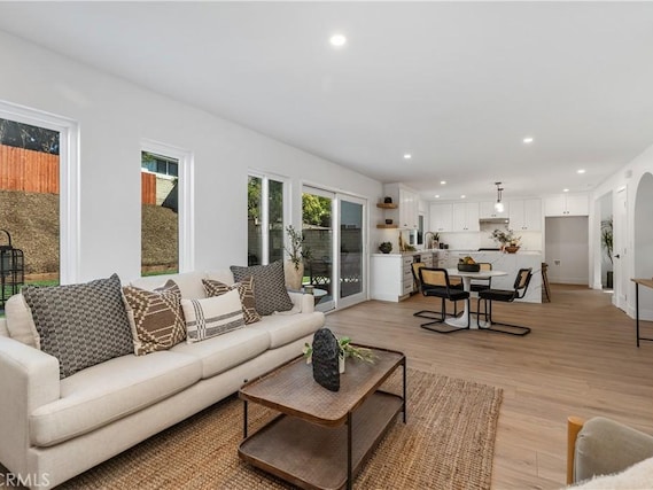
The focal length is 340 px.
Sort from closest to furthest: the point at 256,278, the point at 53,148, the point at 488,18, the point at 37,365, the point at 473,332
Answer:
the point at 37,365 < the point at 488,18 < the point at 53,148 < the point at 256,278 < the point at 473,332

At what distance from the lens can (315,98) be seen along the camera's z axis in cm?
308

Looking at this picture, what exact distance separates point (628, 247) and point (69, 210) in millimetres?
7350

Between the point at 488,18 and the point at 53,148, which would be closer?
the point at 488,18

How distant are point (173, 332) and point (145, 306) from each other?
0.26 meters

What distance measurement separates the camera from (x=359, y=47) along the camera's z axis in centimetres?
226

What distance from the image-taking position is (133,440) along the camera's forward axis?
5.84ft

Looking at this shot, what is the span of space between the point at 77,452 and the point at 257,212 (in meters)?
3.04

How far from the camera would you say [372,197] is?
709cm

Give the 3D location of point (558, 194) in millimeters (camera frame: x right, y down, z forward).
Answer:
(6083, -1326, 8941)

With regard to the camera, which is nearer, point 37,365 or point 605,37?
point 37,365

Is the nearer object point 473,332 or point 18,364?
point 18,364

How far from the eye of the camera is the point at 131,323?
2220 mm

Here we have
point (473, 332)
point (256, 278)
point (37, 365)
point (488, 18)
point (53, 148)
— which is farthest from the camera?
point (473, 332)

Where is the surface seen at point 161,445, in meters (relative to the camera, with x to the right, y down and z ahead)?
(-0.98, 1.19, 1.98)

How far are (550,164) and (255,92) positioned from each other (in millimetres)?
5118

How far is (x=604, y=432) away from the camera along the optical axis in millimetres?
1082

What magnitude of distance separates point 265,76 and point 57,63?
145 cm

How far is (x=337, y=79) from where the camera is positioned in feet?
8.94

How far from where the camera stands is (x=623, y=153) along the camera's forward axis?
498 centimetres

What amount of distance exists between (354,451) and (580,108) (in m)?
3.69

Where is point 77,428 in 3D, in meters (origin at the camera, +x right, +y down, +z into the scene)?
(-1.15, 0.84, 1.53)

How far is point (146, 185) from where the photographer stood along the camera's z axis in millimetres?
3022
